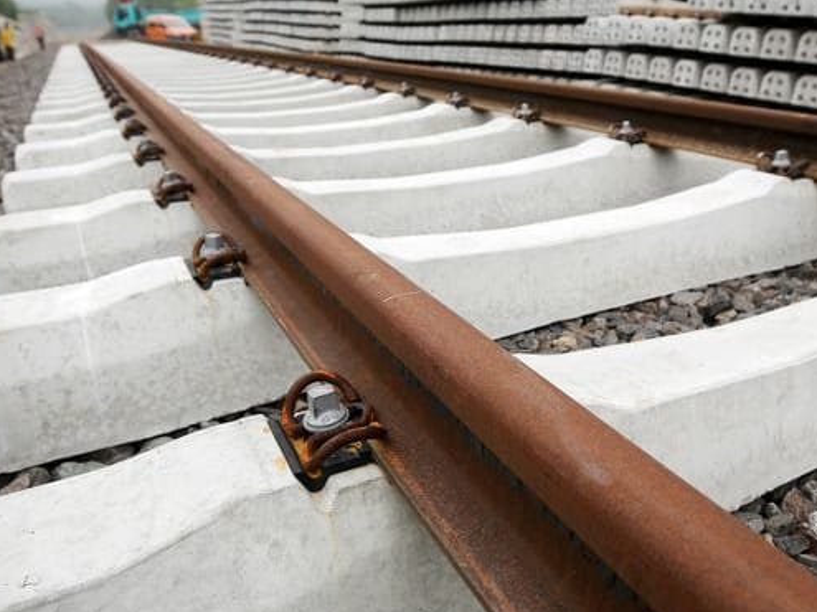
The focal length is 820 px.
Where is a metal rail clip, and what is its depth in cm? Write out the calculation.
Pixel: (324, 428)
Opposite edges: (314, 492), (330, 371)
Apparent size = sqrt((330 - 314)**2 + (492 - 371)**2) = 122 px
Actual size ~ 15.0 cm
Distance = focal length * actual size / apparent size = 820 * 15.0 / 122 = 100.8 cm
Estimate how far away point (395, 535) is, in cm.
100.6
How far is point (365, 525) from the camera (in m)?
1.00
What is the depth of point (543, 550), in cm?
96.0
